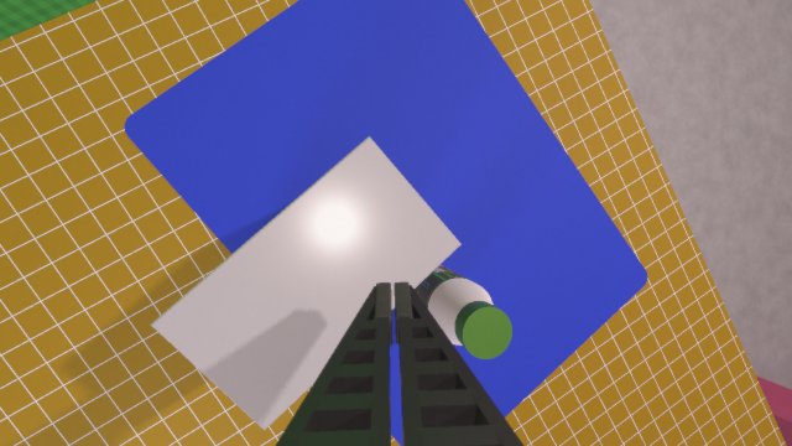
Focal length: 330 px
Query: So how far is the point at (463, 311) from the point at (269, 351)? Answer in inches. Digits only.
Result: 4.2
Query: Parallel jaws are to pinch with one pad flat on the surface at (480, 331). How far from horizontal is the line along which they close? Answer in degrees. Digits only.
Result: 90
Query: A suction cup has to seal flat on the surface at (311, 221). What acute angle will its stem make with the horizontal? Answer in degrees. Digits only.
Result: 90
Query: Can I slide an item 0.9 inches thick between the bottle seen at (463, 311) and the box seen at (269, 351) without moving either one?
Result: Yes
